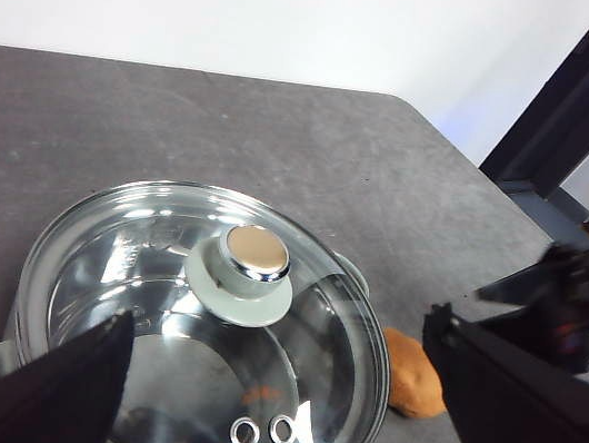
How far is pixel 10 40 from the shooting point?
0.659 meters

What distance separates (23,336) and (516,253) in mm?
787

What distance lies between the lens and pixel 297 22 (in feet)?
2.859

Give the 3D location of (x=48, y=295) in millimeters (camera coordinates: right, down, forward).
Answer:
(-145, 44, 295)

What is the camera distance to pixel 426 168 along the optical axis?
37.29 inches

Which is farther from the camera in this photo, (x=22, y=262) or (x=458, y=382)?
(x=22, y=262)

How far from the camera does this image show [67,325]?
1.070ft

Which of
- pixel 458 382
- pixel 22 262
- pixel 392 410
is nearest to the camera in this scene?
pixel 458 382

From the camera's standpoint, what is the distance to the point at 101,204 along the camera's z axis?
1.143 ft

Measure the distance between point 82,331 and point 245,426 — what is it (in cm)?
14.5

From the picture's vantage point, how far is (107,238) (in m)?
0.354

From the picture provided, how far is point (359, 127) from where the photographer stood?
0.956 metres

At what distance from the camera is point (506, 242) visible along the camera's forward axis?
869 millimetres

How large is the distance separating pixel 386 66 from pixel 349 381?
85.8cm

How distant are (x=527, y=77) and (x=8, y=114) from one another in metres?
1.302

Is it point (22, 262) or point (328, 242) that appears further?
point (328, 242)

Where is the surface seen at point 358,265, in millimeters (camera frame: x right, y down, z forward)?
(82, 57, 650)

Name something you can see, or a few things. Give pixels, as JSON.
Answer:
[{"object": "lid", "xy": [207, 323]}]
